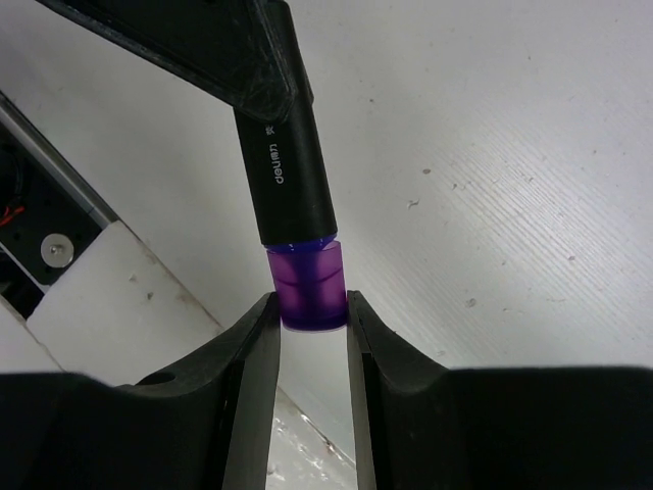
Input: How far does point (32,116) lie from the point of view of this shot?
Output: 34 centimeters
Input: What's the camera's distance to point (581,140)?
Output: 30 centimeters
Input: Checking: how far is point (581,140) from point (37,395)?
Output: 36 centimeters
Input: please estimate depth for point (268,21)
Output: 11 centimeters
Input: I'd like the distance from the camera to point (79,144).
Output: 34 centimeters
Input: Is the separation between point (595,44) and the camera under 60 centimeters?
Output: yes
